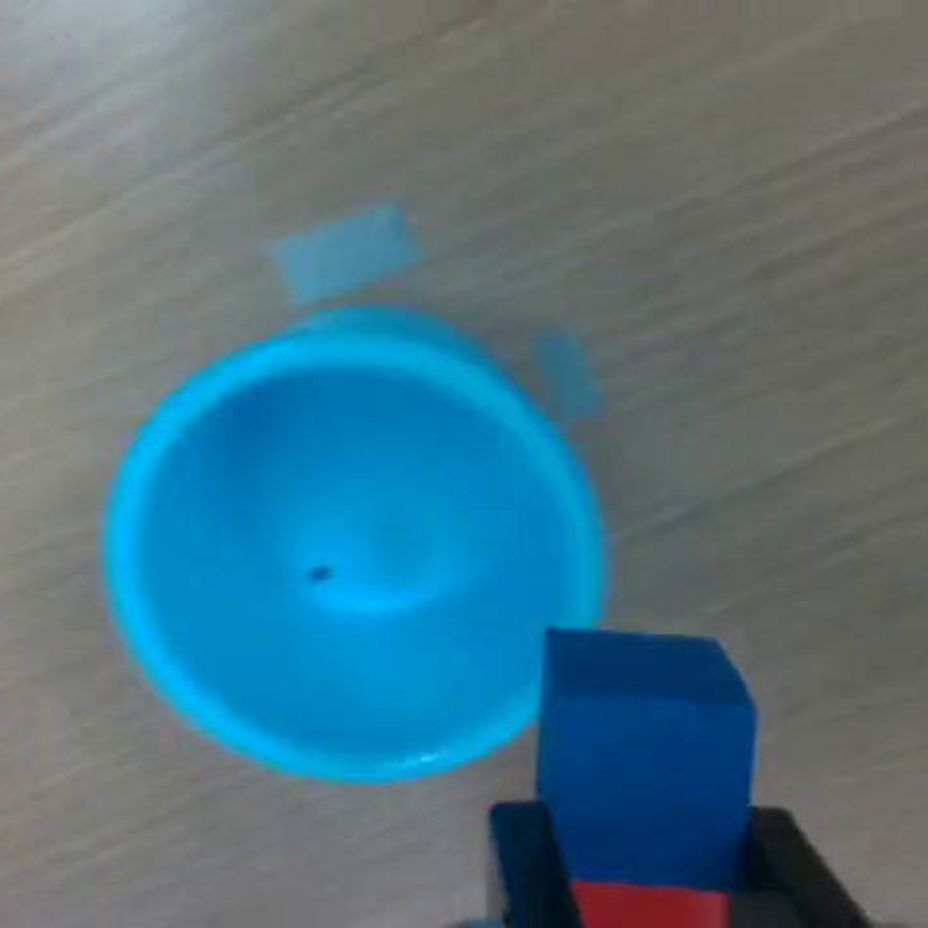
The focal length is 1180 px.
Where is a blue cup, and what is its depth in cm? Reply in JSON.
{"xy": [352, 526], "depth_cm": 30.7}
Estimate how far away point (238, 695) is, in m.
0.264
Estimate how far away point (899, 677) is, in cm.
32.2
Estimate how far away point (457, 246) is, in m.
0.289
